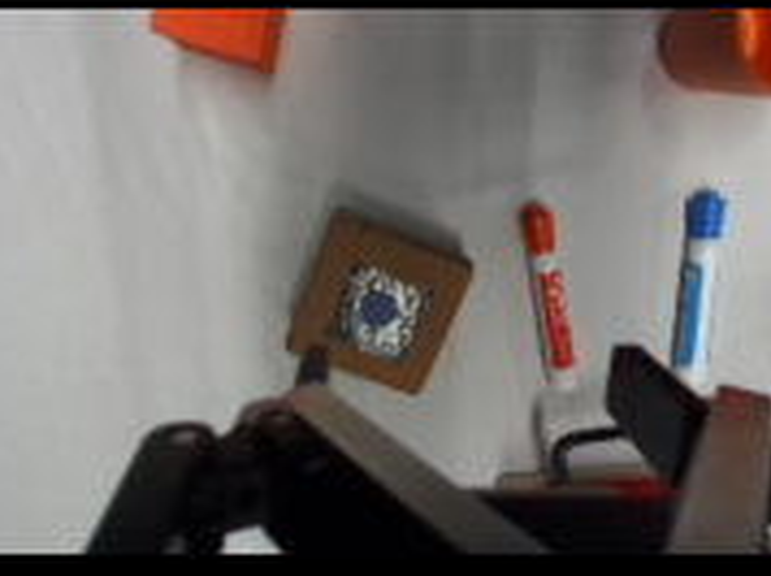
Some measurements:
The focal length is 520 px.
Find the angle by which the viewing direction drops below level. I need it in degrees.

75 deg

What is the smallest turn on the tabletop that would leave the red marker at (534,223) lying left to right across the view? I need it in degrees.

76 deg

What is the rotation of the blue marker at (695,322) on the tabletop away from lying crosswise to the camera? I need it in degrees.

89 deg

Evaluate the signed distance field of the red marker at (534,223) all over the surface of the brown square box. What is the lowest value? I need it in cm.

4.2 cm

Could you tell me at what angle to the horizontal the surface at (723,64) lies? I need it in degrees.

83 deg

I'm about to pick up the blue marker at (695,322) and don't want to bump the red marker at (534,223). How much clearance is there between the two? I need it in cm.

6.3 cm

